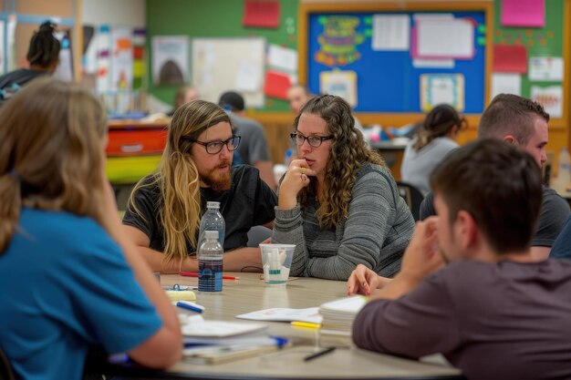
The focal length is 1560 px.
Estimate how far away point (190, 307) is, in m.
4.12
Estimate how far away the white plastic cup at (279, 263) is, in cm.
499.1
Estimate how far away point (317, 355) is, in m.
3.28
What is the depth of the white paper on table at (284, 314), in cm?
398.1
